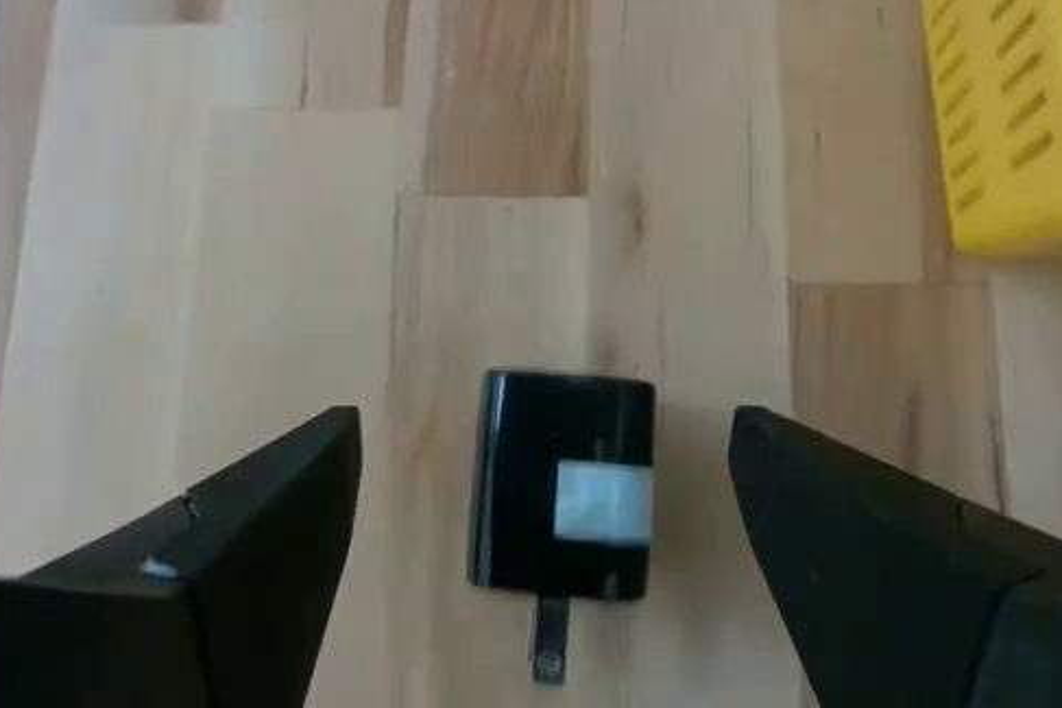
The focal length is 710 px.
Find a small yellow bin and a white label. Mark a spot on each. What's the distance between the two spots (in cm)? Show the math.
Small yellow bin: pixel (1039, 101), depth ≈ 11.3 cm
White label: pixel (563, 484), depth ≈ 13.0 cm
Gap in the image plane ≈ 10.0 cm
Depth gap = 13.0 - 11.3 = 1.7 cm
Straight-line distance = sqrt(gap in the image plane^2 + depth gap^2) = sqrt(10.0^2 + 1.7^2) = 10.1 cm
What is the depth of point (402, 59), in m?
0.17
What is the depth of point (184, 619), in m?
0.06
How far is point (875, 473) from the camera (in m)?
0.08
